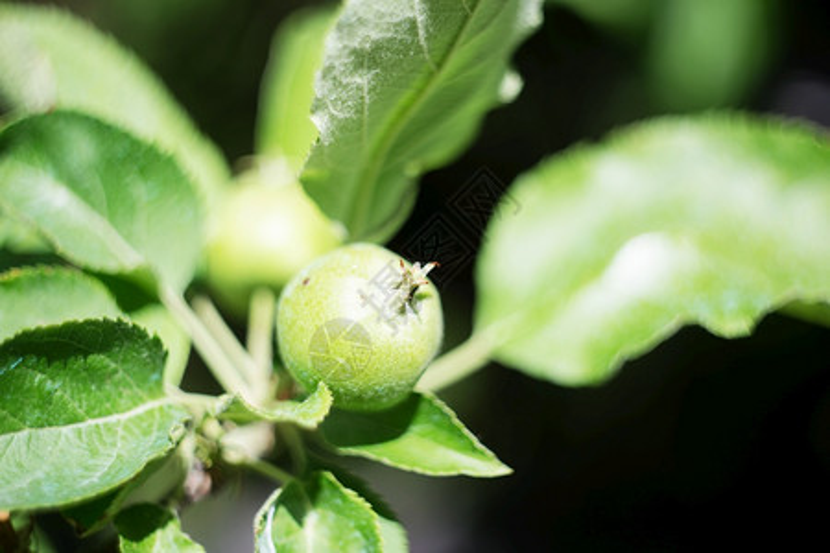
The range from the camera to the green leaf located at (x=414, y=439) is 0.209 metres.
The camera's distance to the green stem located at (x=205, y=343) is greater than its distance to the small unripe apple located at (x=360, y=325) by 0.040 metres.
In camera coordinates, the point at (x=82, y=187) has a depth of 0.227 metres.
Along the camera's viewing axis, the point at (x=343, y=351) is 0.198 metres out.
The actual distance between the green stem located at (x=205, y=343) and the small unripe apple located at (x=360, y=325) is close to 0.049 metres.
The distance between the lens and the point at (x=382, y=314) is 0.198 metres.
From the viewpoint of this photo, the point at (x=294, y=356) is 0.205 metres away.
